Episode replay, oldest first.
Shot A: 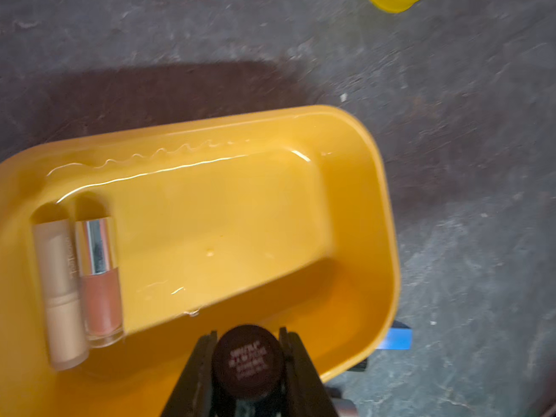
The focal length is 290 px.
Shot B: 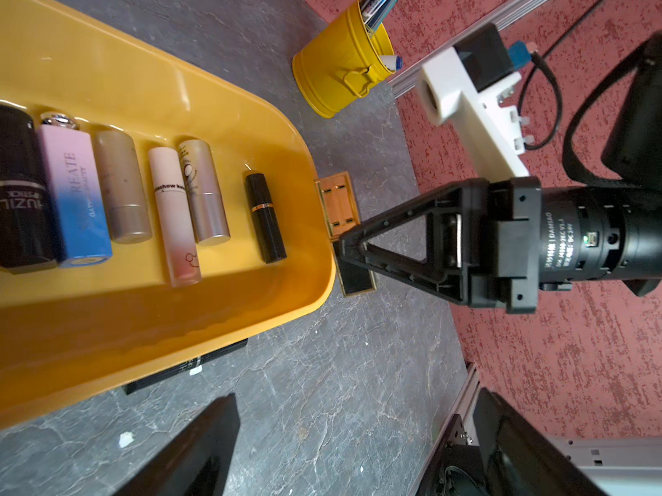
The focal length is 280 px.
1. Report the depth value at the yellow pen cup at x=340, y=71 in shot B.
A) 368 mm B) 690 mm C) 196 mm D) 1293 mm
A) 368 mm
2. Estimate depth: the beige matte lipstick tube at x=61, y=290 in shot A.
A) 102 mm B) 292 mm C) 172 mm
C) 172 mm
